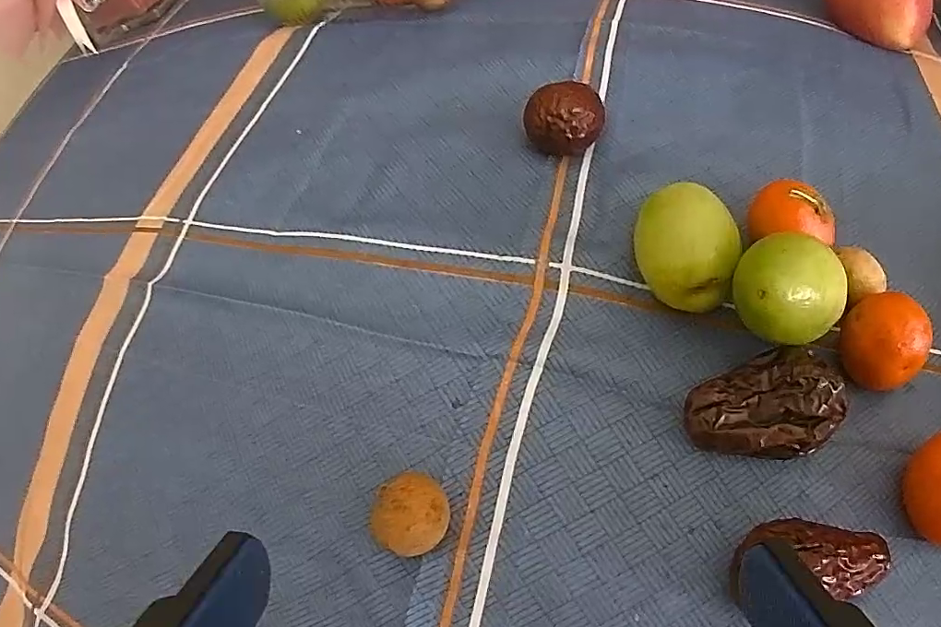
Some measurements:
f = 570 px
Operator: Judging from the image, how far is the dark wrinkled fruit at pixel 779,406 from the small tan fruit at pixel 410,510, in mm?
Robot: 115 millimeters
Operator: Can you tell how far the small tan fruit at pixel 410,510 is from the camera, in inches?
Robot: 6.5 inches
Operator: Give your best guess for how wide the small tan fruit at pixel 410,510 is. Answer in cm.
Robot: 2.4 centimeters
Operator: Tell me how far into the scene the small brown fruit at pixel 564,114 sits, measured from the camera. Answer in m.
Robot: 0.215 meters
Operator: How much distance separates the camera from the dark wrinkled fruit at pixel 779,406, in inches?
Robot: 6.1 inches
